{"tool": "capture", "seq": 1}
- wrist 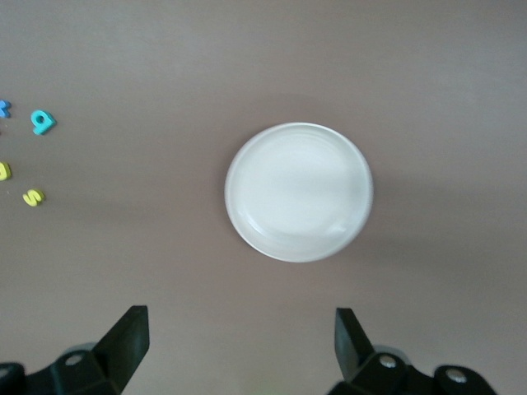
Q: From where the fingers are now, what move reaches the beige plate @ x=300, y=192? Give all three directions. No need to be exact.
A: right 6 cm; up 4 cm; forward 30 cm
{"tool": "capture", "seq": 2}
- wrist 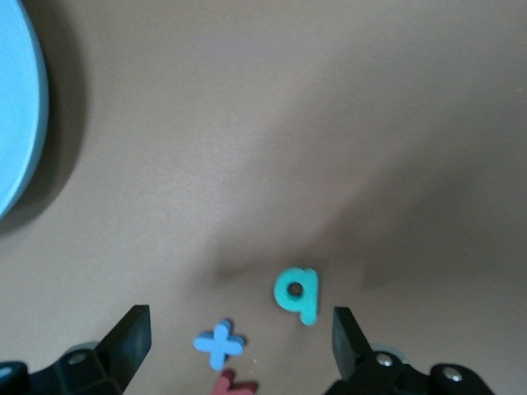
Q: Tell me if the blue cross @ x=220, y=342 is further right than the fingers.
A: no
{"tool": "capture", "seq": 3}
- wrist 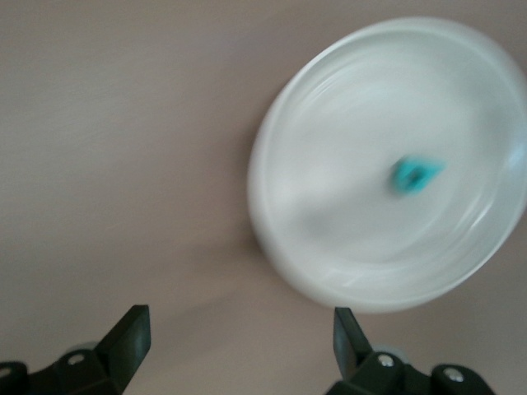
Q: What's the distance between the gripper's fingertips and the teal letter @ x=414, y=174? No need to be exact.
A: around 16 cm
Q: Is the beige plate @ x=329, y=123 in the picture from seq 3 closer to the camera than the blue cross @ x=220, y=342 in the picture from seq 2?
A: no
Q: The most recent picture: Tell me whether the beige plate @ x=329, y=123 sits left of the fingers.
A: no
